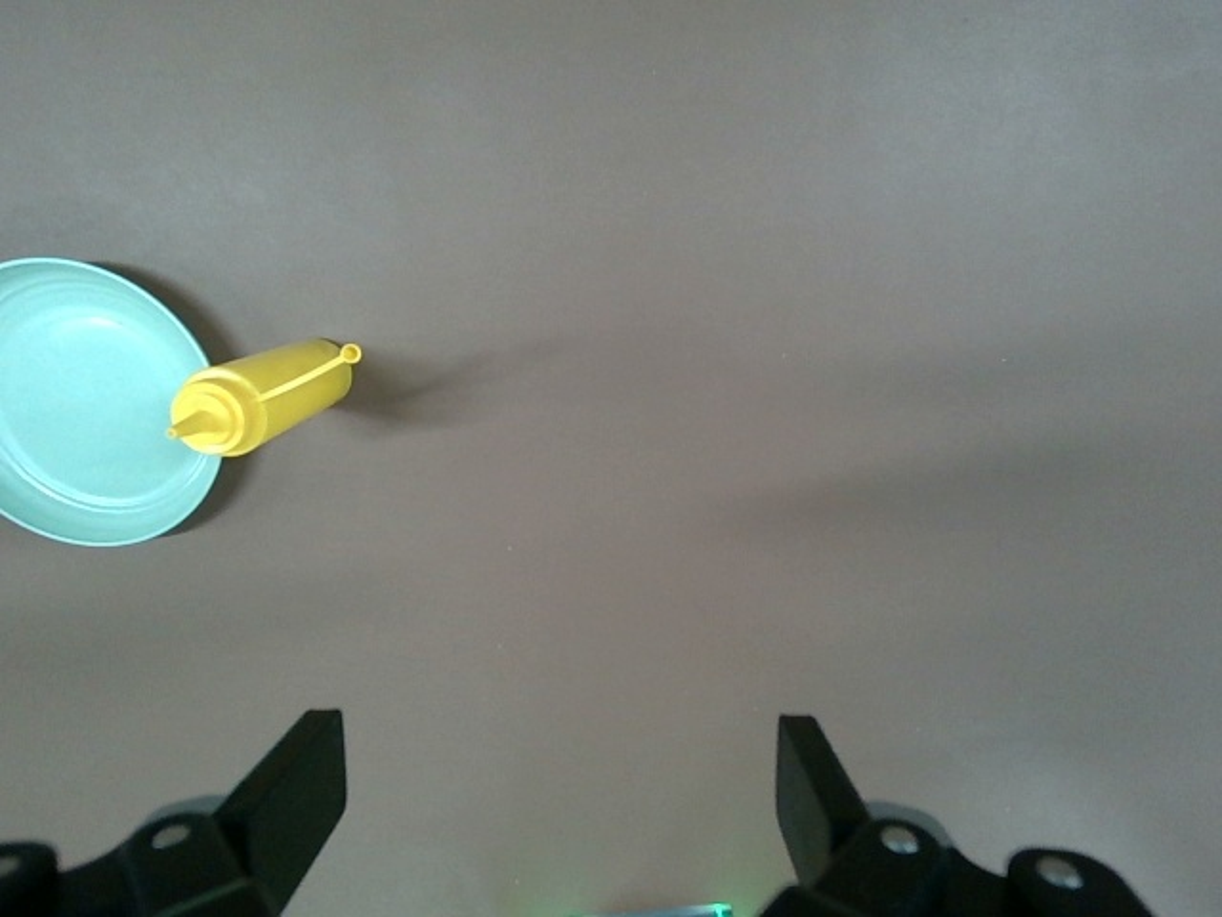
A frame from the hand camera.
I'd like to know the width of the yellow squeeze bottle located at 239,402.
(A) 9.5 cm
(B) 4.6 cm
B
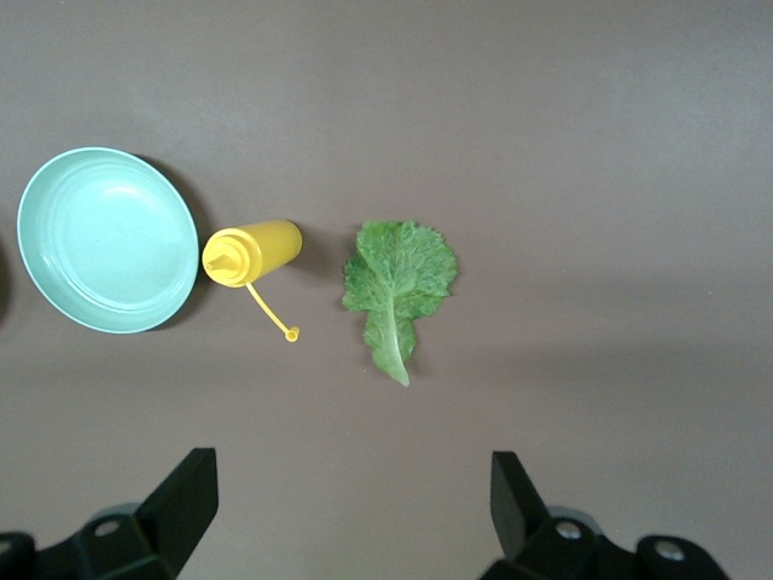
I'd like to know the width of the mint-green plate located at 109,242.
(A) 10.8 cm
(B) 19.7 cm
B
